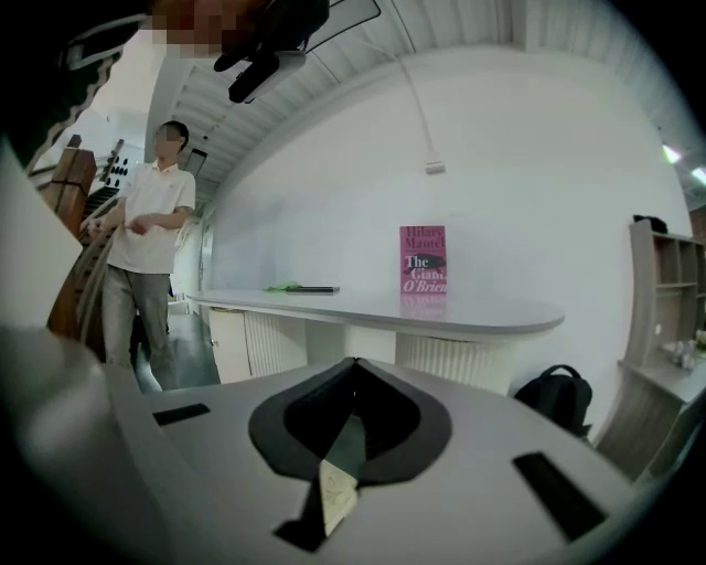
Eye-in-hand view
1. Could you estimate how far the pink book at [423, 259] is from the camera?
52.8 centimeters
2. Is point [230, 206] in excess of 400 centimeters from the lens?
no
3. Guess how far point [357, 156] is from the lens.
83.4 centimeters
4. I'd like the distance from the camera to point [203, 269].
218.5 centimeters
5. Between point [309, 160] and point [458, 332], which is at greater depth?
point [309, 160]
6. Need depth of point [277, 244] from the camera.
113.4 centimeters
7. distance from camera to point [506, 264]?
49.9 centimeters
